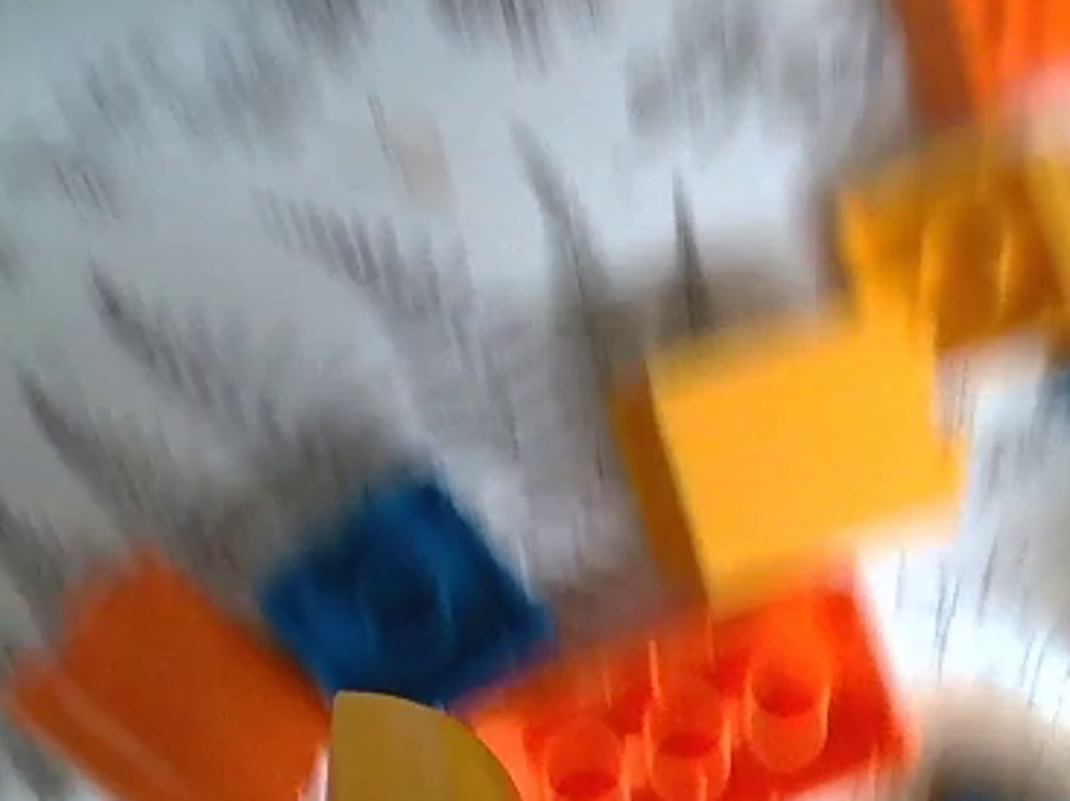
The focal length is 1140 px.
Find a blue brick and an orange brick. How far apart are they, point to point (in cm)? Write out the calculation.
Blue brick: at (396, 600), depth ~ 16.6 cm
Orange brick: at (176, 708), depth ~ 15.6 cm
Gap in the image plane ~ 3.3 cm
Depth gap = 16.6 - 15.6 = 1.0 cm
Distance = sqrt(gap in the image plane**2 + depth gap**2) = sqrt(3.3**2 + 1.0**2) = 3.4 cm
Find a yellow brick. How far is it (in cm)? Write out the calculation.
Position in the image: (773, 439)
Edge pixels: (638, 496), (933, 403)
Apparent size = sqrt((933 - 638)**2 + (496 - 403)**2) = 309 px
Actual size ~ 4.6 cm
Depth = focal length * actual size / apparent size = 1140 * 4.6 / 309 = 17.0 cm
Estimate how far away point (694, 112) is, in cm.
19.0
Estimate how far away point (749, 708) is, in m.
0.169
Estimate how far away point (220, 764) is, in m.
0.156
